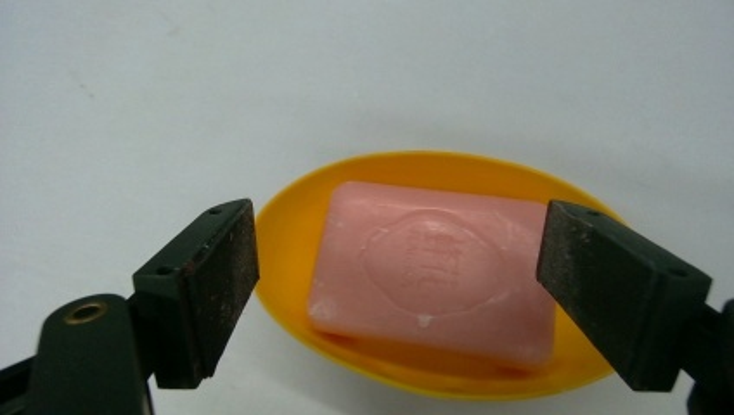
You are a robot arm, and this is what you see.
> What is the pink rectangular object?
A bar of soap
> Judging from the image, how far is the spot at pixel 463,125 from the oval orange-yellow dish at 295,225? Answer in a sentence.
The spot at pixel 463,125 and the oval orange-yellow dish at 295,225 sit about 105 mm from each other.
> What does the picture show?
A pink bar of soap sits in an oval orange-yellow dish on a white surface, with dark gripper jaws on either side.
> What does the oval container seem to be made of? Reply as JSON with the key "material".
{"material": "plastic"}
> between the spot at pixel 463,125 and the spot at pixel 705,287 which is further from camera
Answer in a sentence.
Between the spot at pixel 463,125 and the spot at pixel 705,287, the one lying at greater depth is the spot at pixel 463,125.
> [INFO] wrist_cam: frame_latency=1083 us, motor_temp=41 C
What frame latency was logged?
1083 us
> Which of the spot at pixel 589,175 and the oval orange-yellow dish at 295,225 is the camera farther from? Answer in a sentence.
Comparing how far the spot at pixel 589,175 and the oval orange-yellow dish at 295,225 are from the camera, the farther is the spot at pixel 589,175.
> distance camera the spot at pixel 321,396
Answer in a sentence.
The distance between the lens and the spot at pixel 321,396 is 162 mm.
